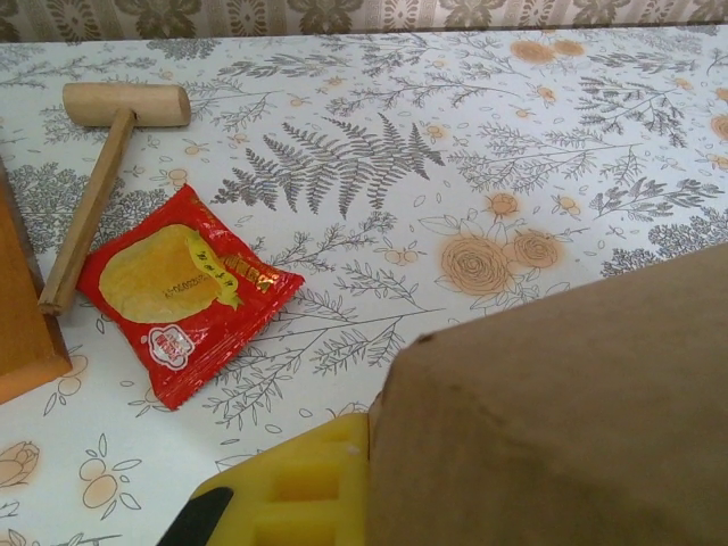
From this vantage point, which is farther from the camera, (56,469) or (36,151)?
(36,151)

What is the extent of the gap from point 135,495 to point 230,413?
1.85 inches

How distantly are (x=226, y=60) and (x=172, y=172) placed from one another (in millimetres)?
137

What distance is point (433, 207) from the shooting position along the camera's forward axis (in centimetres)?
28.4

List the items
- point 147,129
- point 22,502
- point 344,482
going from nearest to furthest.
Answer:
point 344,482, point 22,502, point 147,129

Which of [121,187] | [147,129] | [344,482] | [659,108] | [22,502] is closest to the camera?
[344,482]

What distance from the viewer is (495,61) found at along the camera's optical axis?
0.395 metres

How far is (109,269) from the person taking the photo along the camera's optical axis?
21.7 cm

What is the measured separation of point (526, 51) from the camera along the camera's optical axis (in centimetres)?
41.0

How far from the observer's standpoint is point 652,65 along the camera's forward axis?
16.25 inches

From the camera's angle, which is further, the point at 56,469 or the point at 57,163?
the point at 57,163

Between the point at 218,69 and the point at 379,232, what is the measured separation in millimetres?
208

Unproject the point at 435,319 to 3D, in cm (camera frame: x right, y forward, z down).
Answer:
(3.6, 23.6, 2.4)

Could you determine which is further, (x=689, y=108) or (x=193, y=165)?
(x=689, y=108)

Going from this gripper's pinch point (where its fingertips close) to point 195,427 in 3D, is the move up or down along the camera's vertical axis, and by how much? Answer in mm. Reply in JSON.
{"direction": "down", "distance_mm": 33}

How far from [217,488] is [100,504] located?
15.3 centimetres

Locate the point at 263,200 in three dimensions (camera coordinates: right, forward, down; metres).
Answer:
(-0.065, 0.276, -0.045)

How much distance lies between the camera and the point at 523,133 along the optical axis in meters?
0.337

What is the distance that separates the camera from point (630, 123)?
0.356 m

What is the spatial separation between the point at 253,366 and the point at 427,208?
0.144 m

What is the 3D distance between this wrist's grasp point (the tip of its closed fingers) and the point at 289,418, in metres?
0.117

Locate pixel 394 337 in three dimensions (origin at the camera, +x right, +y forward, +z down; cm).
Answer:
(1.3, 22.8, 3.3)

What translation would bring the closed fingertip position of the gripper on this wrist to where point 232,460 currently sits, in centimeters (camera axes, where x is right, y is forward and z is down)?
(-6.0, 9.4, 4.5)

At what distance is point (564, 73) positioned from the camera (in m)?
0.393

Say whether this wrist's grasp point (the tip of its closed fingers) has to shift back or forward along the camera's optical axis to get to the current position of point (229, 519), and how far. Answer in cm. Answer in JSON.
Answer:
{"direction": "back", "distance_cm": 3.6}

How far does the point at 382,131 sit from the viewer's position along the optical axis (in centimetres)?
32.5

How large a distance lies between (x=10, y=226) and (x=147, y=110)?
112mm
